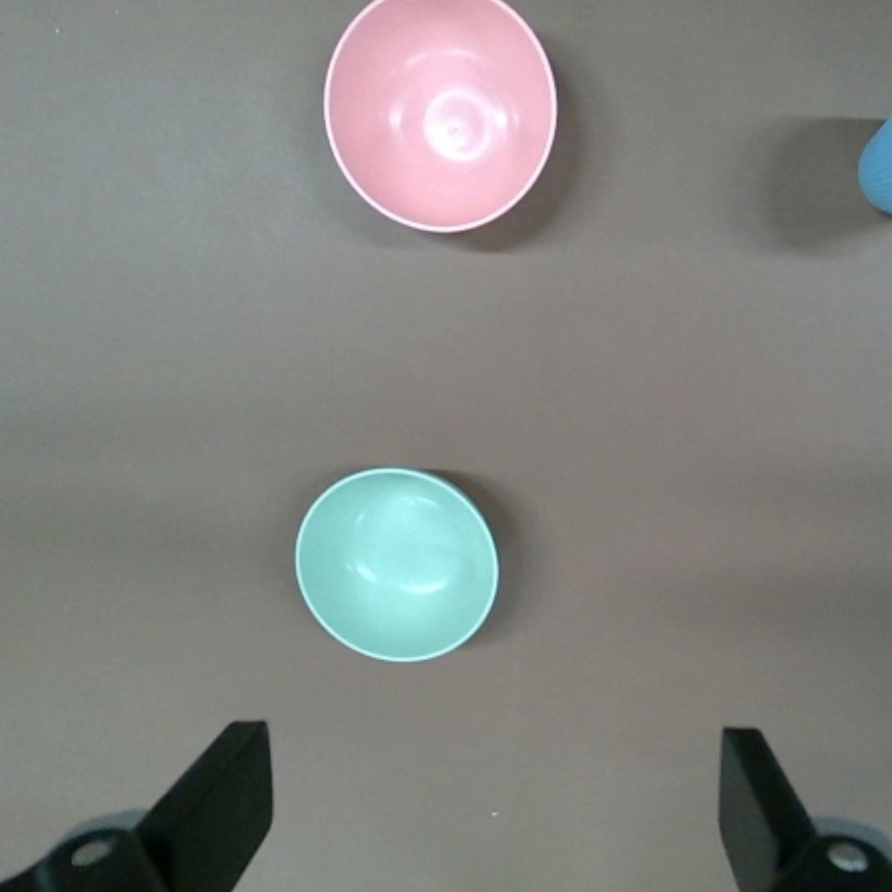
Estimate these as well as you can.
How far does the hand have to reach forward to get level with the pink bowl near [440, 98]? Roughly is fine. 14 in or so.
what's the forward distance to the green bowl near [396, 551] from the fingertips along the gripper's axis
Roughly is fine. About 15 in.
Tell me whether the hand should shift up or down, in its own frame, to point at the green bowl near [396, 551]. The gripper should go down.
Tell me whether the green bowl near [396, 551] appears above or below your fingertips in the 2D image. In the 2D image, the green bowl near [396, 551] is above the fingertips.
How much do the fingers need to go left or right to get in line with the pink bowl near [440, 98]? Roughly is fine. Looks like 2 in left.
